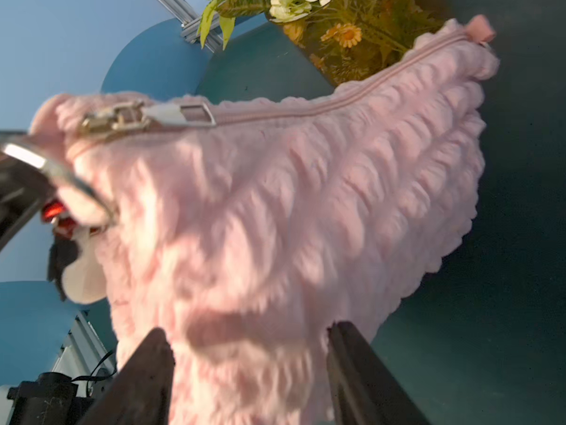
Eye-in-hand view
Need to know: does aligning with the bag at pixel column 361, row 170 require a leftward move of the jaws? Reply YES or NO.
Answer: NO.
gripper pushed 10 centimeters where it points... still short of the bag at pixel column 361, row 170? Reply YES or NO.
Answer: NO.
